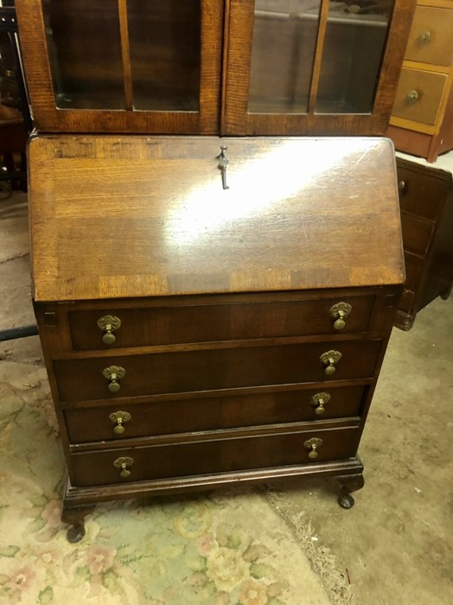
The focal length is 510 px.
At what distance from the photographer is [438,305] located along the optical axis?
2533 millimetres

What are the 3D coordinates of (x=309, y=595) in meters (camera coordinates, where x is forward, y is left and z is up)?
(1.35, -0.22, -0.78)

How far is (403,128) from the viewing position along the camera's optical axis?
6.68ft

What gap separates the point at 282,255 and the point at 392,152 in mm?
379

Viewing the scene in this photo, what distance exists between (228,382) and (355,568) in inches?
26.7

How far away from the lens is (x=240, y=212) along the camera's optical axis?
112 centimetres

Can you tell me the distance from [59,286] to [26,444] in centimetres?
92

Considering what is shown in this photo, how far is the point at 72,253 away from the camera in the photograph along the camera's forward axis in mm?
1032

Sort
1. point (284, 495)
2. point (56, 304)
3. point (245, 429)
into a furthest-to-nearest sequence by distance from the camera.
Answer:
point (284, 495) > point (245, 429) > point (56, 304)

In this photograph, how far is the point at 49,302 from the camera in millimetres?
1016

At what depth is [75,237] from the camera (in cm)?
104

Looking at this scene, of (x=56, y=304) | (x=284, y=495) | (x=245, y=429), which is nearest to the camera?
(x=56, y=304)

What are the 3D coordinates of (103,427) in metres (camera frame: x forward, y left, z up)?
(1.26, 0.31, -0.31)

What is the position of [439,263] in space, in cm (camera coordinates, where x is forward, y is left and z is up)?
(227, -96, 18)

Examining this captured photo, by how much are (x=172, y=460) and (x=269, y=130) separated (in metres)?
0.88

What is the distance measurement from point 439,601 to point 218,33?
1.50 metres

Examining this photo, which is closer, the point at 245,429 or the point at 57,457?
the point at 245,429

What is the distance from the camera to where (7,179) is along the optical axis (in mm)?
2893

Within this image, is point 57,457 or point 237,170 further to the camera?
point 57,457

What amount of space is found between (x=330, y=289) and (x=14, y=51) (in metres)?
1.95

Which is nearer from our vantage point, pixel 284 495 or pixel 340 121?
pixel 340 121

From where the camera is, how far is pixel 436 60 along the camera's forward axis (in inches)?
72.8

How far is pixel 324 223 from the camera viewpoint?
114 cm
